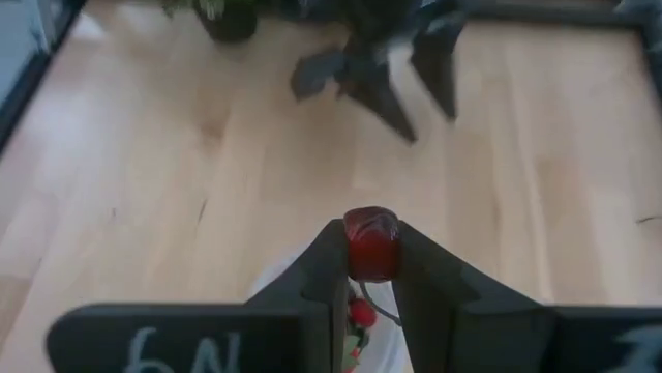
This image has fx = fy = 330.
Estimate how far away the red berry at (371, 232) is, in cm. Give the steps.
Physical span ~ 2.2 cm
Opposite edges: (371, 206), (371, 281)
Span in pixels = 281 - 206 = 75 px
Depth = focal length * physical span / span in pixels = 330 * 2.2 / 75 = 9.7 cm
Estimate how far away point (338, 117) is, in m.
0.365
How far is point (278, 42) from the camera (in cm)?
40.4
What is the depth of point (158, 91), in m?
0.374
